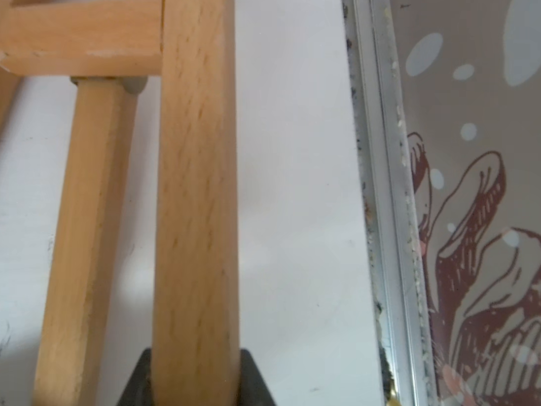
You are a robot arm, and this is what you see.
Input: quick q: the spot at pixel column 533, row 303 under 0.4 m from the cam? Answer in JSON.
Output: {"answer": true}
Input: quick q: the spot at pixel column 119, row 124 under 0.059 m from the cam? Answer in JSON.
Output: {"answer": false}
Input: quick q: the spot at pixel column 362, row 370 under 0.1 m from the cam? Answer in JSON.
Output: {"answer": false}
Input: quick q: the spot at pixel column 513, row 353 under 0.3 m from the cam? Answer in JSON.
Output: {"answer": true}
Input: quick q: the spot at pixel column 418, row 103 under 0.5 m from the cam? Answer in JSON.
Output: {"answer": true}
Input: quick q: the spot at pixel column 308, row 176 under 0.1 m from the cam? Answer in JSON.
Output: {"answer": false}
